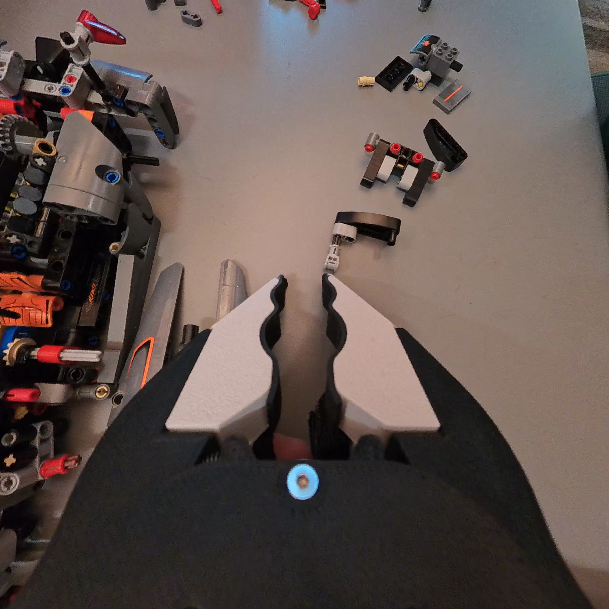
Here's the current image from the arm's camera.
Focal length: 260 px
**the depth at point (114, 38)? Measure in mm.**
That's 124 mm.

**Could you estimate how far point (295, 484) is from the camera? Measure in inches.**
2.0 in or so.

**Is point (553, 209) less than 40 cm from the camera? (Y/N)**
Y.

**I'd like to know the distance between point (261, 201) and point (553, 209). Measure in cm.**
Best guess: 21.3 cm.

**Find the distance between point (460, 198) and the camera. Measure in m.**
That's 0.183 m.

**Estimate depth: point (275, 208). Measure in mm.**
Depth: 167 mm.

